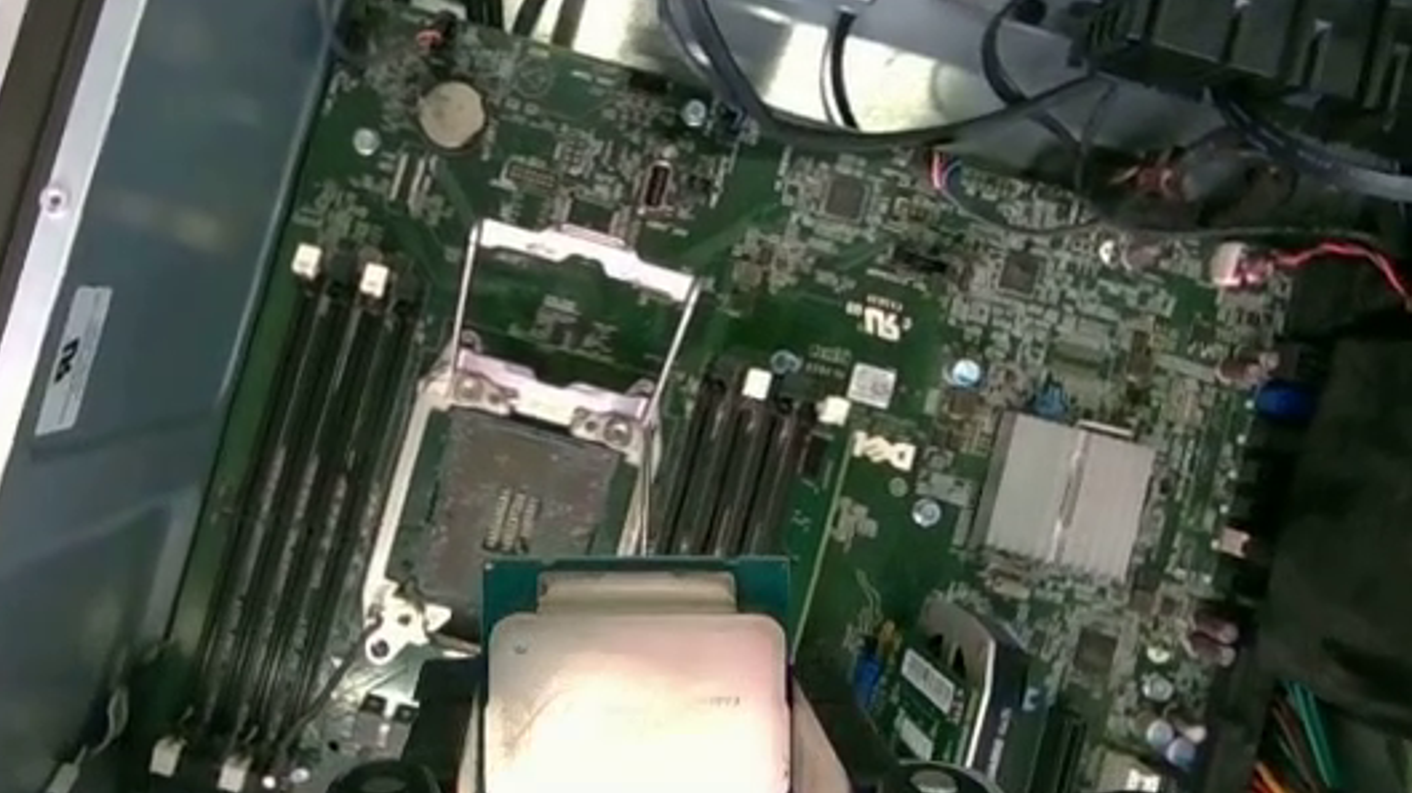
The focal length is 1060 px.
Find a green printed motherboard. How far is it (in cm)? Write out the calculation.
Pixel: (980, 428)
Endpoints: (247, 370), (1191, 619)
Size in the image = √((1191 − 247)² + (619 − 370)²) = 976 px
Actual size ≈ 29.7 cm
Depth = focal length × actual size ÷ size in the image = 1060 × 29.7 ÷ 976 = 32.3 cm
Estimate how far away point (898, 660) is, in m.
0.297
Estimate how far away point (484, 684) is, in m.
0.148
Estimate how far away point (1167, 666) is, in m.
0.320
